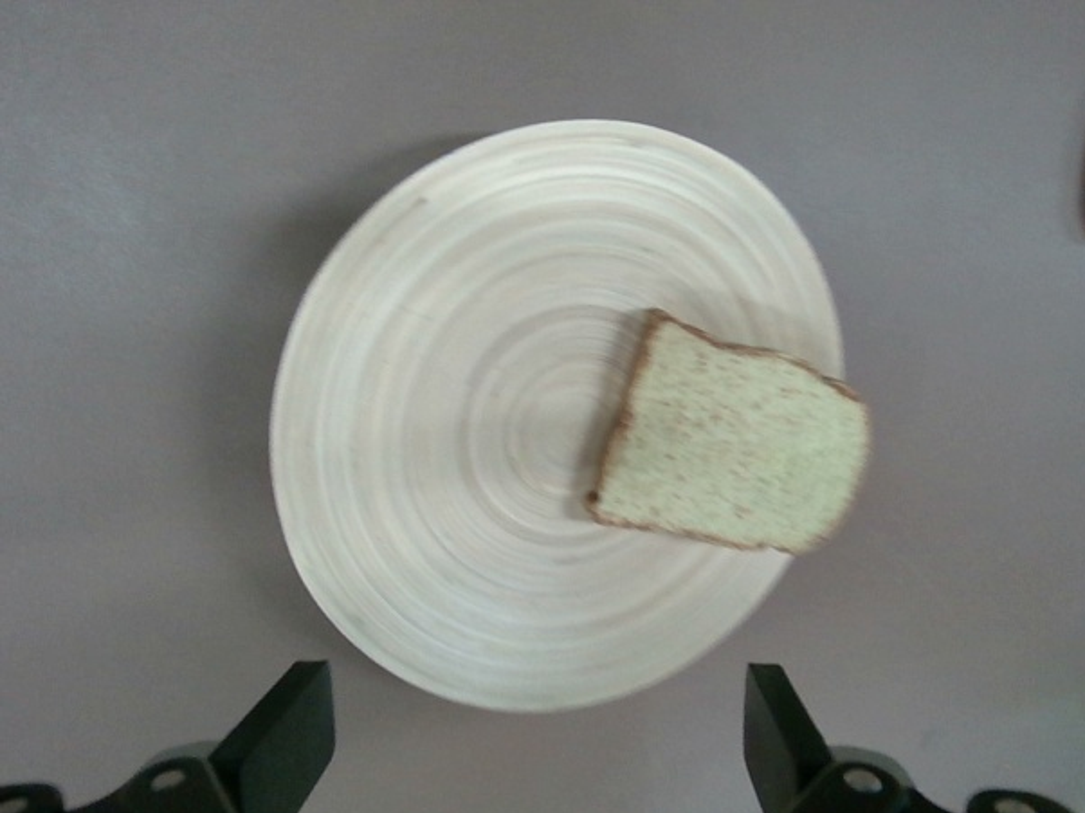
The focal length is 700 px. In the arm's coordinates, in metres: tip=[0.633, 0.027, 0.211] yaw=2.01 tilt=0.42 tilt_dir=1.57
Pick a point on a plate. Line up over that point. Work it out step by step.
Plate: pixel (462, 337)
Spot straight below the gripper: (409, 472)
Error right in the picture ≈ 0.030 m
Error up in the picture ≈ 0.064 m
Picture right, in the arm's axes = (cos(yaw), sin(yaw)) = (cos(2.01), sin(2.01)) = (-0.425, 0.905)
Picture up, in the arm's axes = (-sin(yaw), cos(yaw)) = (-0.905, -0.425)
Move = error right × picture right + error up × picture up = 0.030 × (-0.425, 0.905) + 0.064 × (-0.905, -0.425) = (-0.071, 0.000) m
New position = tip + move = (0.633, 0.027) + (-0.071, 0.000) = (0.562, 0.027) m
Length of the move = √((-0.071)² + 0.000²) = 0.071 m
Lined up before the move (within 0.02 m)? 0.071 ≥ 0.02, so no
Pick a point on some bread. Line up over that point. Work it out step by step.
Bread: pixel (739, 449)
Spot straight below the gripper: (409, 472)
Error right in the picture ≈ 0.175 m
Error up in the picture ≈ -0.004 m
Picture right, in the arm's axes = (cos(yaw), sin(yaw)) = (cos(2.01), sin(2.01)) = (-0.425, 0.905)
Picture up, in the arm's axes = (-sin(yaw), cos(yaw)) = (-0.905, -0.425)
Move = error right × picture right + error up × picture up = 0.175 × (-0.425, 0.905) + (-0.004) × (-0.905, -0.425) = (-0.071, 0.160) m
New position = tip + move = (0.633, 0.027) + (-0.071, 0.160) = (0.562, 0.187) m
Length of the move = √((-0.071)² + 0.160²) = 0.175 m
Lined up before the move (within 0.02 m)? 0.175 ≥ 0.02, so no
